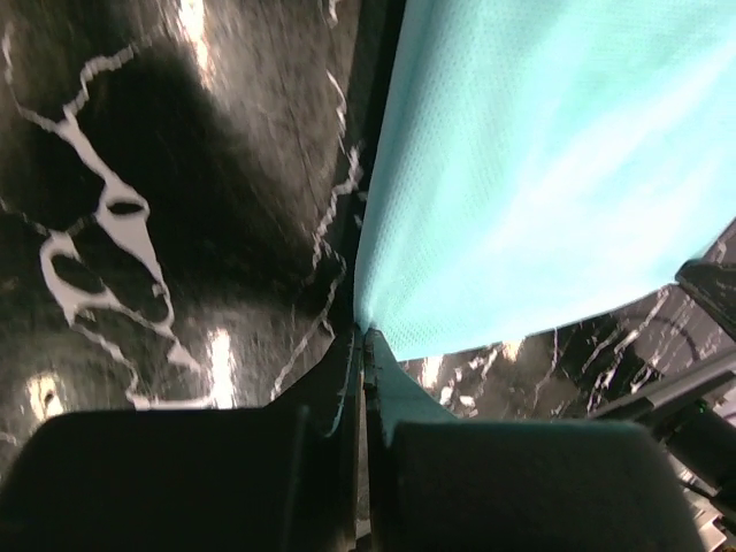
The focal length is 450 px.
[request] Guess how far pixel (388, 400) is from the lens. Use centimetres. Round it. Leave out the unit.
[reply] 8
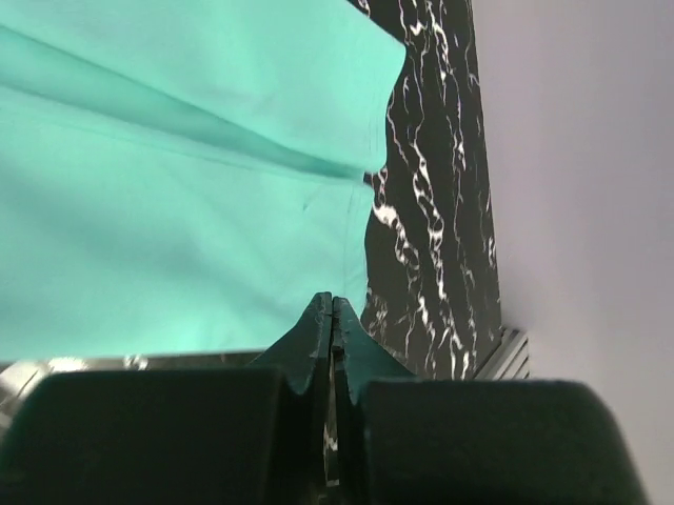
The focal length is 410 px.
[request] Guess how far pixel (316, 422) is from the lens. Use centimetres. Round it. Leave out the unit.
[reply] 6
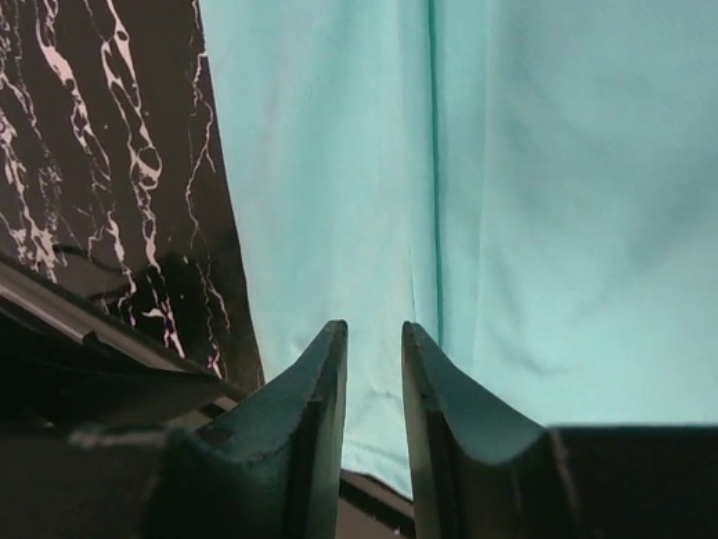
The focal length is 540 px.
[request] Guess how far pixel (581, 416) is from the lens. Use centimetres. Round it. Leave out the unit.
[reply] 21
